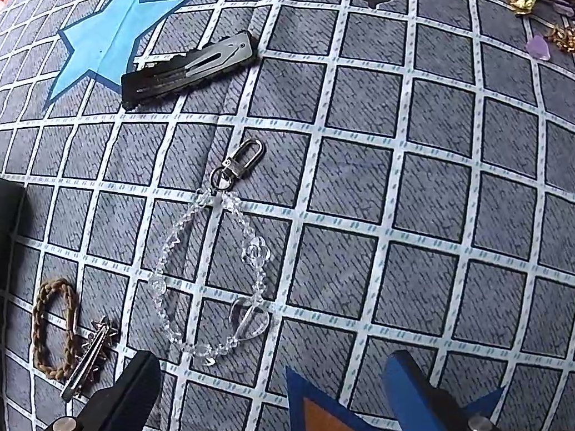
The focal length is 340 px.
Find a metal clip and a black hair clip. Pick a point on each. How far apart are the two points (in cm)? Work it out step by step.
Metal clip: at (235, 169), depth: about 15.9 cm
Black hair clip: at (183, 71), depth: about 16.9 cm
Offset in the image plane: about 7.4 cm
Depth offset = 16.9 - 15.9 = 1.0 cm
Total distance = sqrt(offset in the image plane^2 + depth offset^2) = sqrt(7.4^2 + 1.0^2) = 7.5 cm
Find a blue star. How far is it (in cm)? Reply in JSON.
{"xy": [102, 41], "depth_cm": 18.8}
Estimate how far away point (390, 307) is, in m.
0.14
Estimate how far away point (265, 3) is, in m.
0.16
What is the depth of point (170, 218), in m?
0.17
